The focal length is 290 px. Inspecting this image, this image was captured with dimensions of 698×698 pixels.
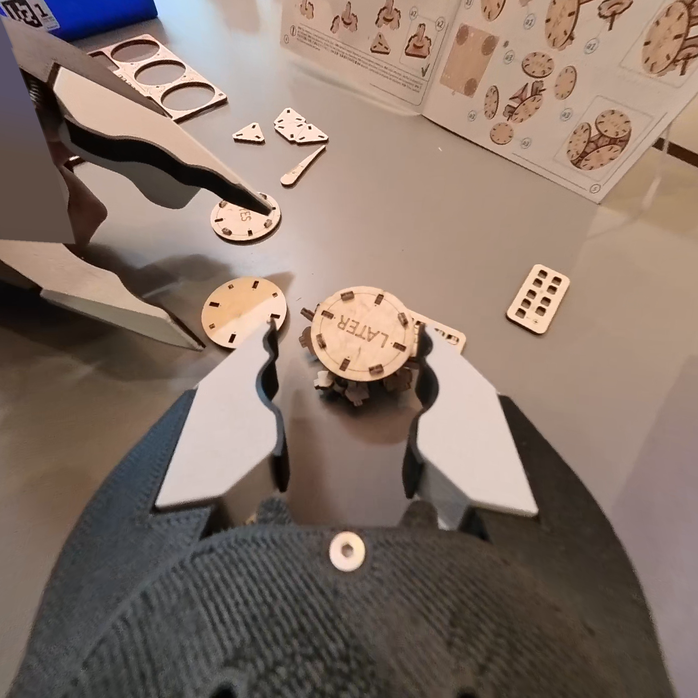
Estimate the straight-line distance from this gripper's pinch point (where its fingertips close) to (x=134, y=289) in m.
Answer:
0.154

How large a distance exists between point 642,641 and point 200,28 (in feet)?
1.940

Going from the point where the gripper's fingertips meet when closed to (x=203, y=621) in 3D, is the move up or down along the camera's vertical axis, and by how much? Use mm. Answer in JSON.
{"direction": "down", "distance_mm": 54}

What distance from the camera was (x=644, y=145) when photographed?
0.207m

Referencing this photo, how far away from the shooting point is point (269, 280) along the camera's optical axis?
203mm

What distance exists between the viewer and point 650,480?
0.489 ft

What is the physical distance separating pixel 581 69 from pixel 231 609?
343 mm

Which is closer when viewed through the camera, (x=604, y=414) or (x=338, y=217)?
(x=604, y=414)

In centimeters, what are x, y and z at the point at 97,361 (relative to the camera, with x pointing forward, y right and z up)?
(17.6, -15.1, -0.8)

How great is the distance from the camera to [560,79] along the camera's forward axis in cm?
21.7

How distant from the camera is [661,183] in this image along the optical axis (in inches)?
9.69

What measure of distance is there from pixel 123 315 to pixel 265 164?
0.631 ft

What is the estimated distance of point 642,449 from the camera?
0.156m

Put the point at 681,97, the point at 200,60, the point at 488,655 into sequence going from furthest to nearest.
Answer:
1. the point at 200,60
2. the point at 681,97
3. the point at 488,655

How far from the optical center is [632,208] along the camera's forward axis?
9.20 inches

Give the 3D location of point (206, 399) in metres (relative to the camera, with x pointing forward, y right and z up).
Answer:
(0.086, -0.042, -0.015)

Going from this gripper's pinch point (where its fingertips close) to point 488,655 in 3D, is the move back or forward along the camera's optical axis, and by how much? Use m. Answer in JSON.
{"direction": "back", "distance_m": 0.113}

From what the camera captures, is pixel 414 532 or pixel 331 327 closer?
pixel 414 532

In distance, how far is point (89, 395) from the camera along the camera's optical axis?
6.57 inches

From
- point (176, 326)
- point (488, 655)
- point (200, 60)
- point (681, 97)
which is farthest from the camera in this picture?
point (200, 60)

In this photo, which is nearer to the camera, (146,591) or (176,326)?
(146,591)

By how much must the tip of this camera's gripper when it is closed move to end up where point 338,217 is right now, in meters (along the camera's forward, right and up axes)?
(0.076, -0.008, 0.088)

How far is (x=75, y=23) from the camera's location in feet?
1.104

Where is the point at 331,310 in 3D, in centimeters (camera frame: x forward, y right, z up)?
(15.3, -0.9, 2.0)

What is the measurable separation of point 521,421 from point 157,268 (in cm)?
23.4

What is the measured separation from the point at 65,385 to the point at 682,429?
347mm

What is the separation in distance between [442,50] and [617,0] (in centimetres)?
11.6
